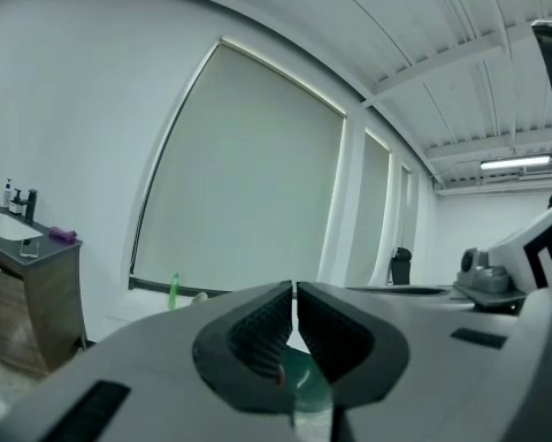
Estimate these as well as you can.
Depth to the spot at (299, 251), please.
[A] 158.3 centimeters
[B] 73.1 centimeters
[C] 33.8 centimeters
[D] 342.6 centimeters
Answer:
A
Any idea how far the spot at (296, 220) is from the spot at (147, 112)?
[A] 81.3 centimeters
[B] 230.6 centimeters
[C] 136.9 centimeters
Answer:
C
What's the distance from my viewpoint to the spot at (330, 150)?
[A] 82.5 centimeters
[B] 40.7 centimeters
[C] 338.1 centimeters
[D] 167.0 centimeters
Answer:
D
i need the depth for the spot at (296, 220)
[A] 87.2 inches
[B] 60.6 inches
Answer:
B
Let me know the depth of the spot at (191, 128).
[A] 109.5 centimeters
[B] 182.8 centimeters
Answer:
A
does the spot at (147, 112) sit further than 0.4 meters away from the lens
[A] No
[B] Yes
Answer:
B
